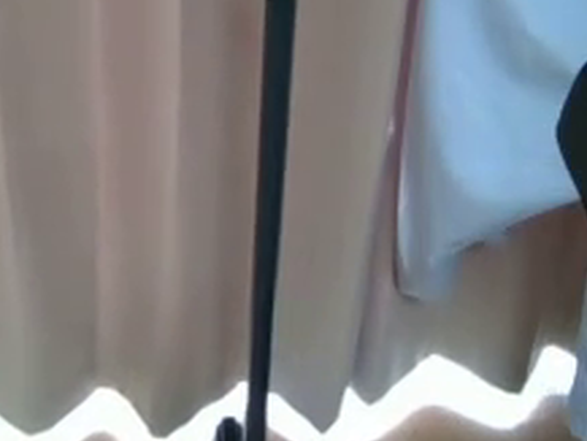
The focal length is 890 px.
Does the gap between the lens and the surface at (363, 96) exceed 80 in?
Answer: No.
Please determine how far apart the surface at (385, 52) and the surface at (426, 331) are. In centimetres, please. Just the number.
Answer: 48.4
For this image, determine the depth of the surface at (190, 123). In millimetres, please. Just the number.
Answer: 883
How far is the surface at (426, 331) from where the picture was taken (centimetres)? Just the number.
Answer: 121.1
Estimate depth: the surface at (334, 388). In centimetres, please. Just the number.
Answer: 118.0
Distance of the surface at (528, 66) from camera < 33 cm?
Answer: No.
